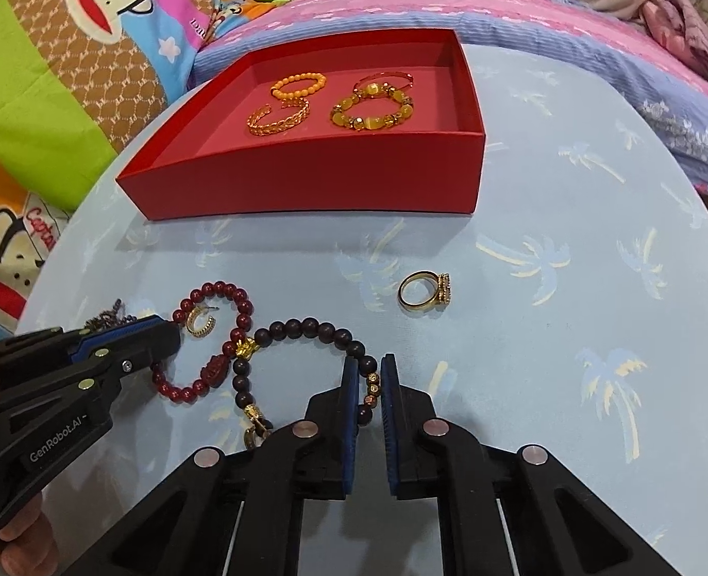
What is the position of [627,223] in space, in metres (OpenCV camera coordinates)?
(0.167, -0.040, 0.140)

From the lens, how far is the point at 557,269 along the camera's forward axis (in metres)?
0.135

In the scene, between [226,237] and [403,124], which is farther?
[403,124]

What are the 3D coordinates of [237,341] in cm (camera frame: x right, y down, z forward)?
(-5.6, 2.5, 14.4)

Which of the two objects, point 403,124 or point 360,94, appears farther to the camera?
point 360,94

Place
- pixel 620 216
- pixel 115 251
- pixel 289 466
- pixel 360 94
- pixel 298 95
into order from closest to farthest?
pixel 289 466 → pixel 620 216 → pixel 115 251 → pixel 360 94 → pixel 298 95

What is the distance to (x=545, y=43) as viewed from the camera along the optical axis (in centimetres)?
30.0

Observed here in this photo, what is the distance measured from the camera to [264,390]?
0.436 feet

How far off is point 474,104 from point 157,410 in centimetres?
23.0

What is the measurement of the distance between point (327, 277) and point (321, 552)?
12.6 cm

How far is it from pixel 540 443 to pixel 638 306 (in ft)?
0.296

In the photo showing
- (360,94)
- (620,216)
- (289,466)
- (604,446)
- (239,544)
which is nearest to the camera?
(239,544)

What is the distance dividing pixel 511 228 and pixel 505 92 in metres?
0.181

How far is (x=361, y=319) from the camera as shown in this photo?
5.62 inches

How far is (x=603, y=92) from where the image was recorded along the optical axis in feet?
0.762

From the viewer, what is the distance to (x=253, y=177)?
0.533 ft

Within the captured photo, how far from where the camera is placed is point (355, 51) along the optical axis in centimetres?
28.1

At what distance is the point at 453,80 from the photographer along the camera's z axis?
0.824 feet

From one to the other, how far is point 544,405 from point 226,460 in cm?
11.6

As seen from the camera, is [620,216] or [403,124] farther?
[403,124]

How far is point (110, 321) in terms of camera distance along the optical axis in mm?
168

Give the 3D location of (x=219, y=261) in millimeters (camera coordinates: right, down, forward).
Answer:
(-81, -16, 179)
